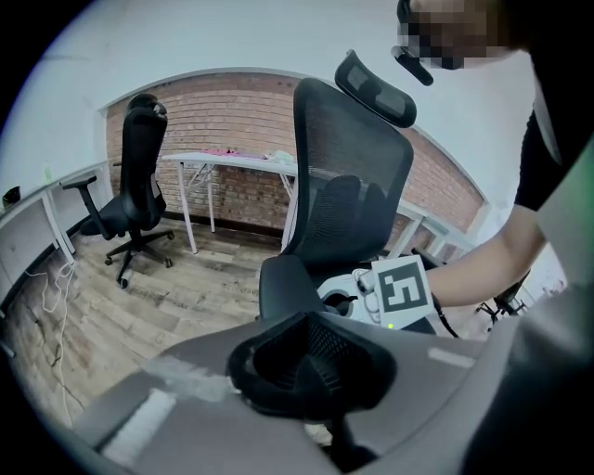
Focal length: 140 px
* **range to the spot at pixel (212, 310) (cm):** 69
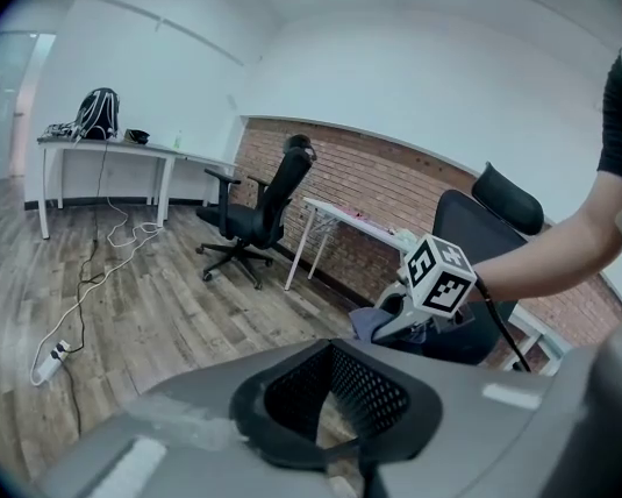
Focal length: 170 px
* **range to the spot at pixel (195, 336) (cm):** 75
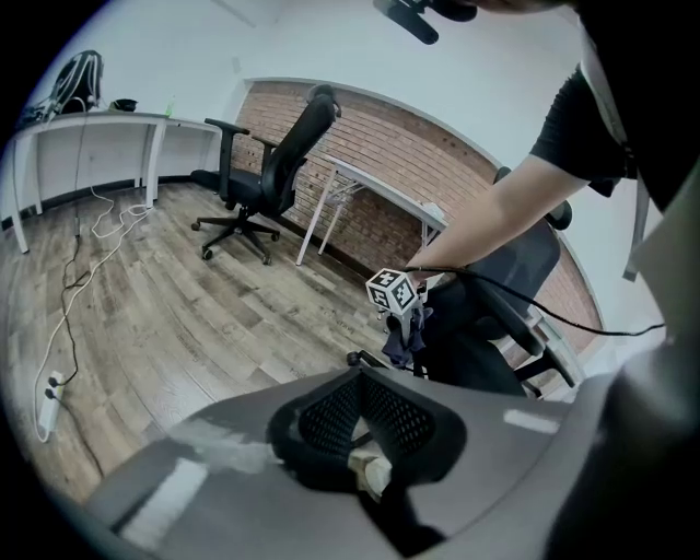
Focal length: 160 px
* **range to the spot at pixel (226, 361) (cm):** 49
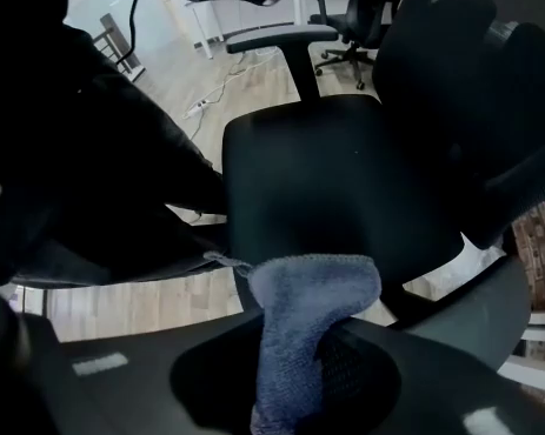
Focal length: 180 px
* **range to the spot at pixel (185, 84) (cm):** 161
